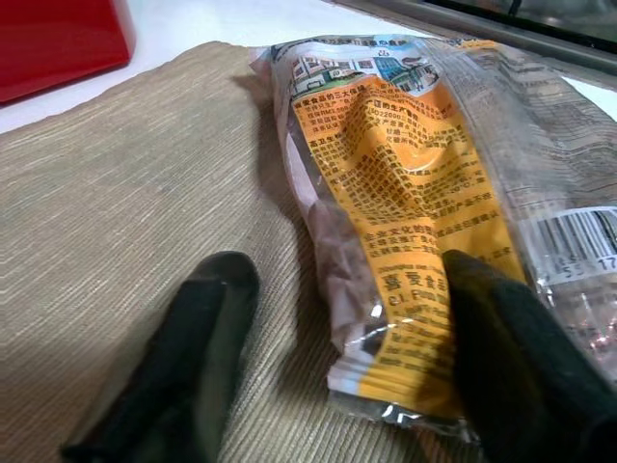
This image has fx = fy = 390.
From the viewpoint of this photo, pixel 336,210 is 10.0 cm away.
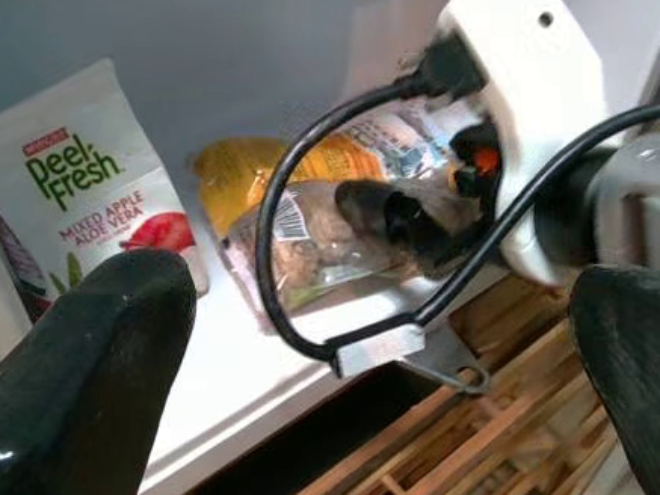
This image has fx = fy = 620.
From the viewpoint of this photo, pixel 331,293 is 30.0 cm away.
